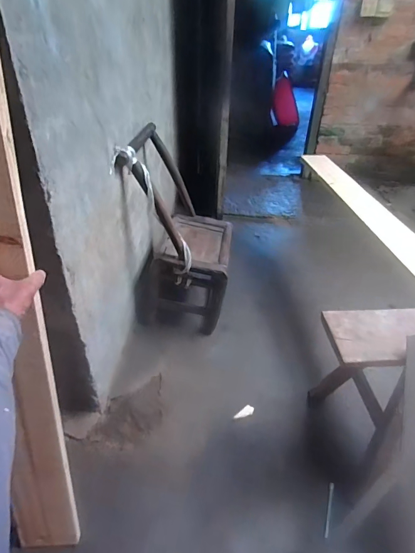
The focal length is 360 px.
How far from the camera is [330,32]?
2.21 meters

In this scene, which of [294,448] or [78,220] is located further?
[294,448]

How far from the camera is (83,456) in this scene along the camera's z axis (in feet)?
3.18

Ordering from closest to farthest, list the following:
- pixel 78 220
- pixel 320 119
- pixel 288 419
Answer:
pixel 78 220 < pixel 288 419 < pixel 320 119

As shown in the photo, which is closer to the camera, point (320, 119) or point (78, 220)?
point (78, 220)

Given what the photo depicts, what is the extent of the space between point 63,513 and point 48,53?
0.90 m

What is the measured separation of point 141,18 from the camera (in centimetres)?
118.9

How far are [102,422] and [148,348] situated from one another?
0.30 m

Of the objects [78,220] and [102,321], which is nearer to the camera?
[78,220]

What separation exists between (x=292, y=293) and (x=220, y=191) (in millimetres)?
751

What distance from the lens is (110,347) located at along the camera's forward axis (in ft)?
3.54

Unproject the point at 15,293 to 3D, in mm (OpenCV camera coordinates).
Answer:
(-277, 25, 515)

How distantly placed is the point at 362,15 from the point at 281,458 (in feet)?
8.04

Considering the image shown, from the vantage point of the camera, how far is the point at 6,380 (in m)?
0.40

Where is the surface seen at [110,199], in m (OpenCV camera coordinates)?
(-0.263, -0.209, 0.963)

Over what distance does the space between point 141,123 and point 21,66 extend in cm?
71.1

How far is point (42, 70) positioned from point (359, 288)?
47.37 inches

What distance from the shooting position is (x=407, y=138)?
243.7cm

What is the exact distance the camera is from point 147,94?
132.4cm

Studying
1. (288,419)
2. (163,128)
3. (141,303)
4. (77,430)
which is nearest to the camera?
(77,430)

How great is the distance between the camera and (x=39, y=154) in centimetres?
61.7

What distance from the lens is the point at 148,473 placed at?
3.086ft

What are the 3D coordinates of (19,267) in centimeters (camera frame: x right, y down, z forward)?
(-29.2, -1.4, 55.3)
